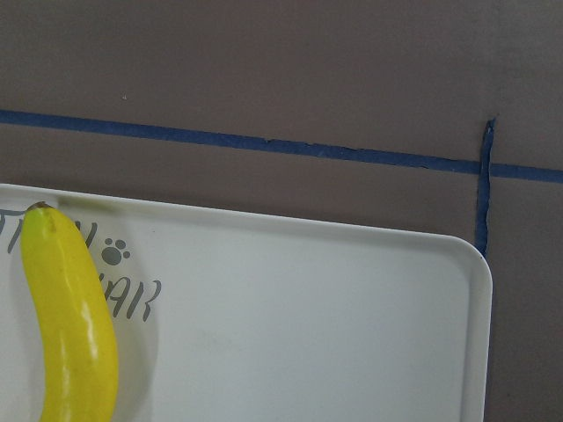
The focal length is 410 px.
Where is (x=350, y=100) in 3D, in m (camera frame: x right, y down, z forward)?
(0.052, -0.086, 0.311)

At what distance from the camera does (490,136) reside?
1.024 feet

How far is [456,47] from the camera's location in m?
0.318

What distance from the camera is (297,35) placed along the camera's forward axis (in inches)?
12.37

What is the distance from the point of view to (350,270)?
29.8cm

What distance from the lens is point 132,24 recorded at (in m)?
0.311

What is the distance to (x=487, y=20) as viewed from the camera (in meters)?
0.320

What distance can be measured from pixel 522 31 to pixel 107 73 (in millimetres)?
323

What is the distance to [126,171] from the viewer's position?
0.987 ft

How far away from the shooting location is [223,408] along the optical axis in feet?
0.936

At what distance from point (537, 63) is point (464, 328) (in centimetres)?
21.3

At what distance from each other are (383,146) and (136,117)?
18.5cm

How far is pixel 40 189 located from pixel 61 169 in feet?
0.066

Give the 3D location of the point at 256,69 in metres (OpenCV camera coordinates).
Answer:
(-0.019, -0.109, 0.311)

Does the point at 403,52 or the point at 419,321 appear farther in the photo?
the point at 403,52

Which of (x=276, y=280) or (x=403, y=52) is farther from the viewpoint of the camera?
(x=403, y=52)

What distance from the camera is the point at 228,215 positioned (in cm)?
29.4

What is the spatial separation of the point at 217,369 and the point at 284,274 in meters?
0.081

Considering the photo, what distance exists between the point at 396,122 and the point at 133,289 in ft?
0.754

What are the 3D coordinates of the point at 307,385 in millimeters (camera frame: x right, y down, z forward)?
(18, 122, 289)
